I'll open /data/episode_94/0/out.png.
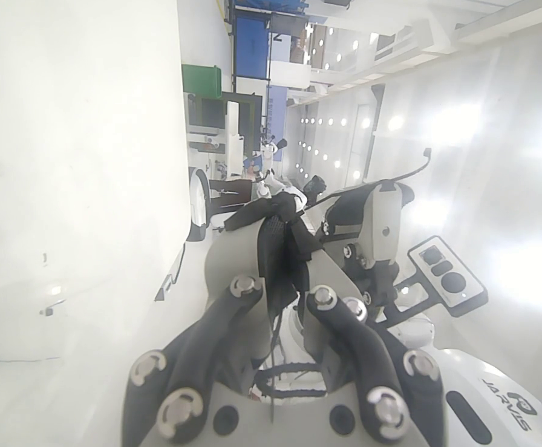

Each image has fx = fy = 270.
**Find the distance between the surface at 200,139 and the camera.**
Approx. 7.4 feet.

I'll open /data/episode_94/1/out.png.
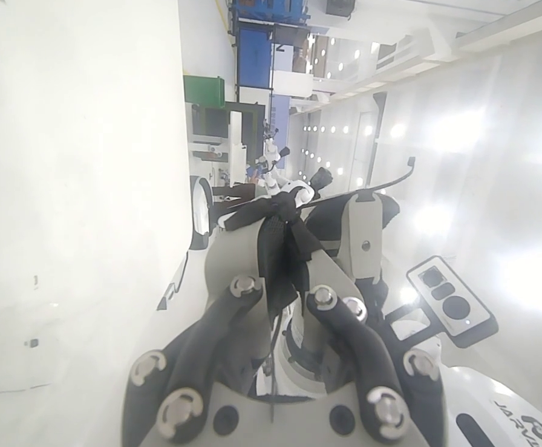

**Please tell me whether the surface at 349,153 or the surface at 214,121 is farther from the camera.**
The surface at 349,153.

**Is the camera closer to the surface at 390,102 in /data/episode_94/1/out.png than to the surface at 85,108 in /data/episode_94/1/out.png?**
No.

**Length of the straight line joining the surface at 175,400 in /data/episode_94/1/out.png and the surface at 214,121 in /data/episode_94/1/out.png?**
Approx. 8.8 feet.

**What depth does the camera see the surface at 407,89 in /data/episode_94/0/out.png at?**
Approx. 16.3 feet.

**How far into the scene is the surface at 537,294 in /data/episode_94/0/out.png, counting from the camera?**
Approx. 10.3 feet.

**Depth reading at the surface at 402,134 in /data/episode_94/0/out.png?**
Approx. 16.5 feet.

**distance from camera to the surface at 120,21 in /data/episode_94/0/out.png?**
Approx. 1.2 feet.

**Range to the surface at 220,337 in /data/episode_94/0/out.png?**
Approx. 0.3 feet.

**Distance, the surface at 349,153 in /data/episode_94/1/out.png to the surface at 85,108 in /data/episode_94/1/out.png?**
Approx. 22.6 feet.

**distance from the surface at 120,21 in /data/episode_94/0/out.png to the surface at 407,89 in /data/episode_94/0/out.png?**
Approx. 19.2 feet.

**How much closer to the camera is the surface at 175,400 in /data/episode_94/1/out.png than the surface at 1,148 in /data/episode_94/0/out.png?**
0.5 feet.

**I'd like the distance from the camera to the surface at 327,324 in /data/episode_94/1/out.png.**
Approx. 0.3 feet.

